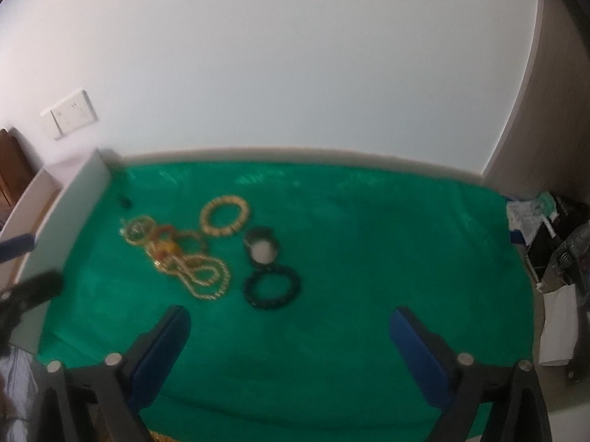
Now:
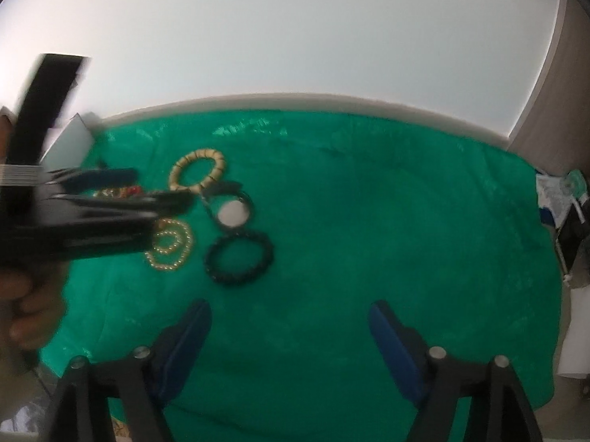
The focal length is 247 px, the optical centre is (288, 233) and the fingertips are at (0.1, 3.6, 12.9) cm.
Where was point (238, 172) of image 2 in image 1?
[261, 217]
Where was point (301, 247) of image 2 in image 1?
[321, 278]
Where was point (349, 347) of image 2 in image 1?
[364, 353]
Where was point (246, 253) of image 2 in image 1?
[278, 284]
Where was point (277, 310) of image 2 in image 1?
[306, 327]
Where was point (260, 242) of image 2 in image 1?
[287, 275]
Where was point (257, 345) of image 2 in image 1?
[292, 355]
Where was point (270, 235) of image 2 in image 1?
[296, 269]
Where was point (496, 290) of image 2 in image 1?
[474, 301]
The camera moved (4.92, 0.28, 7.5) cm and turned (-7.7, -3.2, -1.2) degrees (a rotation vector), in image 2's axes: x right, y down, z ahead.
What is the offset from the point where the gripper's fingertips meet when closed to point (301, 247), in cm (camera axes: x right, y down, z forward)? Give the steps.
Match in image 1: (321, 278)
Lens distortion: small
Corrected for the turn = (321, 278) rotated by (7.7, 3.2, 1.2) degrees = (334, 245)
Disparity in x = 334 - 301 = 33 px
Pixels from centre = 334 - 288 = 46 px
Depth = (focal length * move right - pixels from centre * move ahead) / disparity = (247 * 4.92 - 46 * 7.5) / 33 = (1215.24 - 345) / 33 = 870.24 / 33 = 26.4 cm
Right of the camera = (x - centre x) * depth / focal length = (301 - 288) * 26.4 / 247 = 1.4 cm
Down from the camera = (y - centre y) * depth / focal length = (247 - 233) * 26.4 / 247 = 1.5 cm
From the fingertips = (right, down, depth) - fingertips = (1.4, 1.5, 26.4) - (0.1, 3.6, 12.9) = (1.3, -2.1, 13.5) cm
Between the fingers? no
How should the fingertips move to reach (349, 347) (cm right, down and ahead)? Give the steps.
Match in image 1: (364, 353)
Lens distortion: too large to triangulate
Depth by eye ≈ 21.3 cm
Right of the camera ≈ 5.8 cm
Down from the camera ≈ 11.0 cm
From the fingertips = (right, down, depth) - fingertips = (5.8, 11.0, 21.3) - (0.1, 3.6, 12.9) = (5.7, 7.4, 8.4) cm
Between the fingers? no
